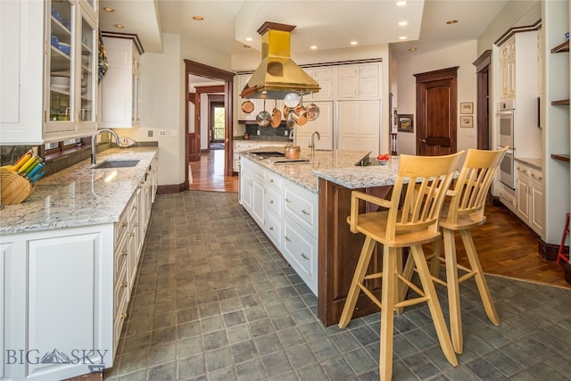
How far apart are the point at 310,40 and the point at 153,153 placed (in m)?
2.86

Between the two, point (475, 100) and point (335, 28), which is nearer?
point (335, 28)

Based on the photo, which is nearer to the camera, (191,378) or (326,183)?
(191,378)

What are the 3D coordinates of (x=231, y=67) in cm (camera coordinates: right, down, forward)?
(-122, -277, 761)

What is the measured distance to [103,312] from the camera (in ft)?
5.21

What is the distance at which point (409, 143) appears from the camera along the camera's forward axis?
27.0 feet

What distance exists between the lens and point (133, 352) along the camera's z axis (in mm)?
1844

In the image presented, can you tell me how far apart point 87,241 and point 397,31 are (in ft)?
15.4

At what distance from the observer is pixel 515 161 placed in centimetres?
440

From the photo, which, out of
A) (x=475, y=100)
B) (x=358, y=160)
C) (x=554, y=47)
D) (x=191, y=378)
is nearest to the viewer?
(x=191, y=378)

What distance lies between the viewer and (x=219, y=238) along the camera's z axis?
12.4 feet

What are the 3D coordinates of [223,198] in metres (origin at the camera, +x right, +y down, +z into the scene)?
(-1.06, 0.14, 5.79)

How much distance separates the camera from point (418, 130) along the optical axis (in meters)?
7.87

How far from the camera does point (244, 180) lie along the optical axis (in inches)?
187

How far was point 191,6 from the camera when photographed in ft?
15.6

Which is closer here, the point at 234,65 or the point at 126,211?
the point at 126,211

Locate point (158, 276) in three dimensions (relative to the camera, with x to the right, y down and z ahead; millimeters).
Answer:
(-1056, 712, 2807)

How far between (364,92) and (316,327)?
5477 millimetres

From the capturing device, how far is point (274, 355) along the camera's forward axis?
1825 mm

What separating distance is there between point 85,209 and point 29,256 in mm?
319

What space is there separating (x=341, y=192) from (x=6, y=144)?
5.70 ft

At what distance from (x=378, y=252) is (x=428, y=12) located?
4.51m

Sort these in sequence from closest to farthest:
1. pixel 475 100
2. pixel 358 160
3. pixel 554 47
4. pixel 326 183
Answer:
1. pixel 326 183
2. pixel 554 47
3. pixel 358 160
4. pixel 475 100
